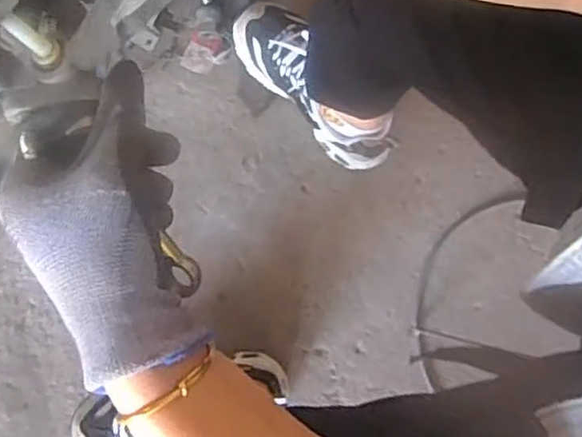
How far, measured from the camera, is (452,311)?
88.0 centimetres

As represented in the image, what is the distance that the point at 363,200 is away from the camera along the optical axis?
0.877m

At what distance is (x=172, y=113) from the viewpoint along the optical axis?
82.7 cm

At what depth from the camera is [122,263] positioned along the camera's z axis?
0.822 feet

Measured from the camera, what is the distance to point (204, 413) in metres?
0.264

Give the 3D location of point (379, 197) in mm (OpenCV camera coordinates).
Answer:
(110, -35, 881)

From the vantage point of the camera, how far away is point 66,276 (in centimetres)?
24.9

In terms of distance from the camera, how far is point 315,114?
0.762 metres

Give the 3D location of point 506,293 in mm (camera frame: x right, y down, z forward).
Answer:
(263, 86, 897)

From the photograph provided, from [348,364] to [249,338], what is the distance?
0.131 m

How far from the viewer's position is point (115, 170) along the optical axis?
25.3cm

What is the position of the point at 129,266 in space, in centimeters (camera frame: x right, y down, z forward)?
(-6.8, 2.0, 25.2)

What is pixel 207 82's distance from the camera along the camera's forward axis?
32.59 inches
